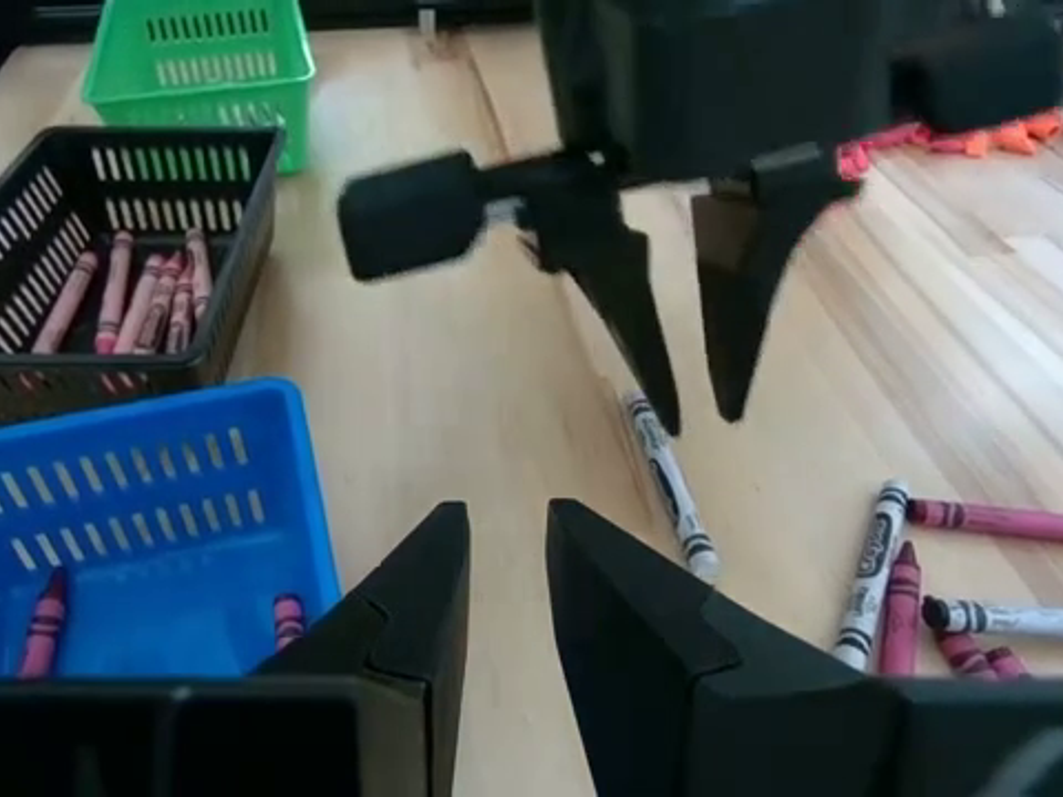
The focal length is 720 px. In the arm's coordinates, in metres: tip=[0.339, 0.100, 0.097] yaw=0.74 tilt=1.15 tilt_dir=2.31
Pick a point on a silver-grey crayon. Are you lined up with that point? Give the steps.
Silver-grey crayon: pixel (689, 543)
Going straight down, the gripper lands at: (492, 774)
Gap right in the picture ≈ 0.067 m
Gap up in the picture ≈ 0.067 m
Picture right, in the arm's axes = (cos(yaw), sin(yaw)) = (cos(0.74), sin(0.74)) = (0.738, 0.674)
Picture up, in the arm's axes = (-sin(yaw), cos(yaw)) = (-0.674, 0.738)
Move = gap right · picture right + gap up · picture up = 0.067 · (0.738, 0.674) + 0.067 · (-0.674, 0.738) = (0.004, 0.095) m
Goal = tip + move = (0.339, 0.100) + (0.004, 0.095) = (0.343, 0.195) m
Length of the move = √(0.004² + 0.095²) = 0.095 m
Lined up (within 0.02 m)? 0.095 ≥ 0.02, so no
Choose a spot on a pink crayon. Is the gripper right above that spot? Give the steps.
Pink crayon: pixel (1030, 523)
Going straight down, the gripper lands at: (492, 774)
Gap right in the picture ≈ 0.181 m
Gap up in the picture ≈ 0.074 m
Picture right, in the arm's axes = (cos(yaw), sin(yaw)) = (cos(0.74), sin(0.74)) = (0.738, 0.674)
Picture up, in the arm's axes = (-sin(yaw), cos(yaw)) = (-0.674, 0.738)
Move = gap right · picture right + gap up · picture up = 0.181 · (0.738, 0.674) + 0.074 · (-0.674, 0.738) = (0.084, 0.177) m
Goal = tip + move = (0.339, 0.100) + (0.084, 0.177) = (0.423, 0.277) m
Length of the move = √(0.084² + 0.177²) = 0.196 m
Lined up (within 0.02 m)? 0.196 ≥ 0.02, so no
